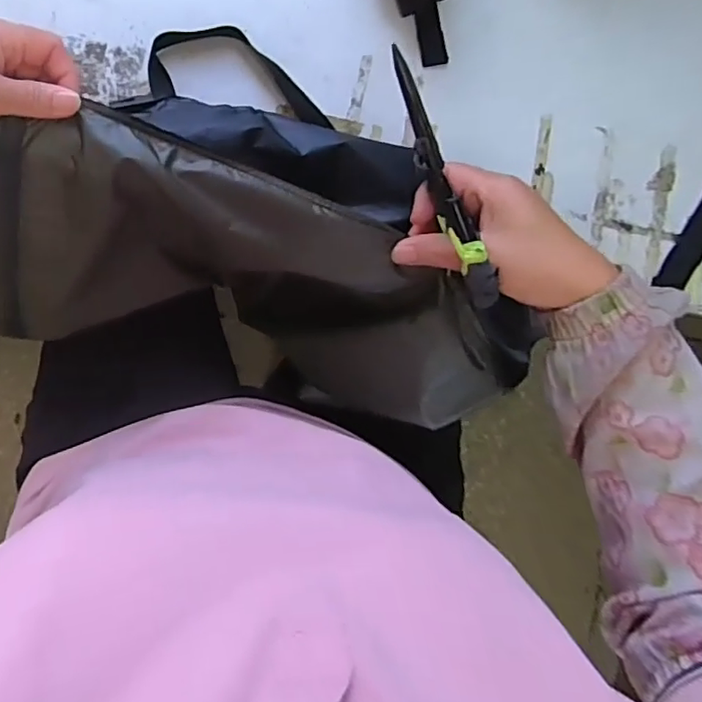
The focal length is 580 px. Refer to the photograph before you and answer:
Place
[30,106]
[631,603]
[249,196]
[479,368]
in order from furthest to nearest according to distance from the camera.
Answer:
[479,368] → [631,603] → [249,196] → [30,106]

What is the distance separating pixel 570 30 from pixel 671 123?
10.8cm

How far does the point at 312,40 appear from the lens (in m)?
0.42

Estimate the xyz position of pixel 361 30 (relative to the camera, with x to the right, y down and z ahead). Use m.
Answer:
(0.008, -0.254, 0.428)

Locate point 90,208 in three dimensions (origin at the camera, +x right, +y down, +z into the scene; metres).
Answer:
(-0.174, -0.095, 0.352)

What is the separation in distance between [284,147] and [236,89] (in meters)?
0.07

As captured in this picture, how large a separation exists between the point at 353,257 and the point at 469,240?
0.260 ft

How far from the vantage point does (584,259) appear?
0.38 meters

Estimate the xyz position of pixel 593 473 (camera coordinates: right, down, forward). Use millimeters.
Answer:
(140, 66, 418)

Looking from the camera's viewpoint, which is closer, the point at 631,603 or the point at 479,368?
the point at 631,603

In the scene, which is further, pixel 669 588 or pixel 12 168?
pixel 669 588

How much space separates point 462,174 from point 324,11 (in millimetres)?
173

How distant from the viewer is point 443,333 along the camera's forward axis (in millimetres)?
449

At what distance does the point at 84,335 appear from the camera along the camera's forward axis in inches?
21.08

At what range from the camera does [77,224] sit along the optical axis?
14.22 inches

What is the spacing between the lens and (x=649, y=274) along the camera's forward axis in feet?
1.69

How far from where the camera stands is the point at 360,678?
0.791 ft

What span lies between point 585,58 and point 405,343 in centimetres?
27.3

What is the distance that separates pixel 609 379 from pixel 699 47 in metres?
0.31

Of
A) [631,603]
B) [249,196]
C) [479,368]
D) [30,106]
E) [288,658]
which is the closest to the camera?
[288,658]

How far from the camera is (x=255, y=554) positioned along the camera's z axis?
0.939 ft

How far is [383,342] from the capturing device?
0.46 m

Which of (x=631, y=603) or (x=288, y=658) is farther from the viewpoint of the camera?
(x=631, y=603)
